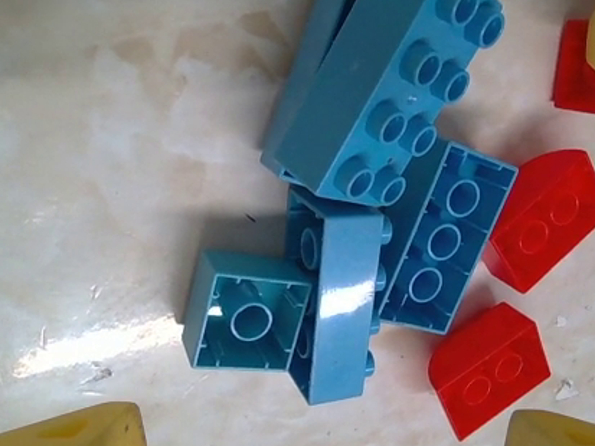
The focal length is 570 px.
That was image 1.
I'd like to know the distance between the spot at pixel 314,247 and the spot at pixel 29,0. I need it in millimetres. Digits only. 103
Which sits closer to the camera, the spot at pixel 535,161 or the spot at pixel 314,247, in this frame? spot at pixel 314,247
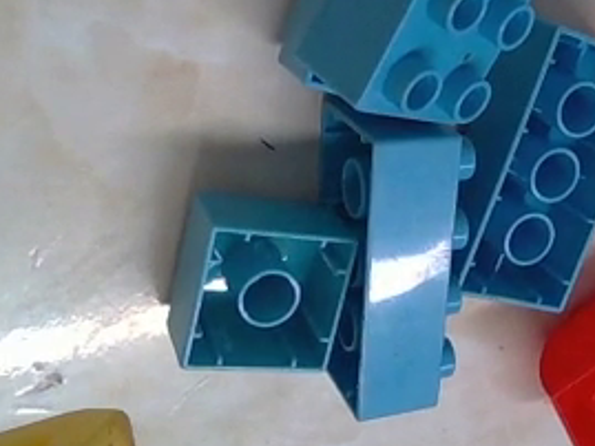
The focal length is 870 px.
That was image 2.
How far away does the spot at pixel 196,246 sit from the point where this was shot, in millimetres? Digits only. 183
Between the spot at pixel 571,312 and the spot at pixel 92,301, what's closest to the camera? spot at pixel 92,301
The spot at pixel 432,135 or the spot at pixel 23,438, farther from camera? spot at pixel 432,135
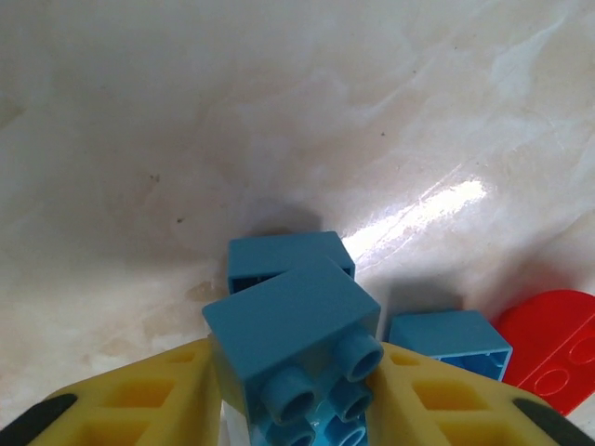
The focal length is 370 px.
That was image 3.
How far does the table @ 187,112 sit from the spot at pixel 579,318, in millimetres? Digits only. 131
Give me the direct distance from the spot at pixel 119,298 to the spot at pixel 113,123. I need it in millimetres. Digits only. 54
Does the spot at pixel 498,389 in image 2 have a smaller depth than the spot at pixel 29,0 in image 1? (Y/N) N
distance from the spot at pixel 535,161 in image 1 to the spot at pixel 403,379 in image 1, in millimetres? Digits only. 101
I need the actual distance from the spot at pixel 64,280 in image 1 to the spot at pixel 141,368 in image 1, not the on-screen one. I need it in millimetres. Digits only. 40
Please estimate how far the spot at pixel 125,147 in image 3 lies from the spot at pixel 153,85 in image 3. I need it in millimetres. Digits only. 18
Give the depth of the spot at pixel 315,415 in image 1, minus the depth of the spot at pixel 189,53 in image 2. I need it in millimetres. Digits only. 41
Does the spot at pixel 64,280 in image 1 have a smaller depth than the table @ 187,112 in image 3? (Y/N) N
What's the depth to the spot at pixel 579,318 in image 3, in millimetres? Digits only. 112
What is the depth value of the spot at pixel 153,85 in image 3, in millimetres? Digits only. 89
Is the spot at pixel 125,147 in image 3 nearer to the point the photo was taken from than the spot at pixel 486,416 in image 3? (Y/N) N
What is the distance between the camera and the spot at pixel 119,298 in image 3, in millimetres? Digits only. 113
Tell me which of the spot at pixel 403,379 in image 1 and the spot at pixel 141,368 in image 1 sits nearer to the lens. spot at pixel 141,368 in image 1
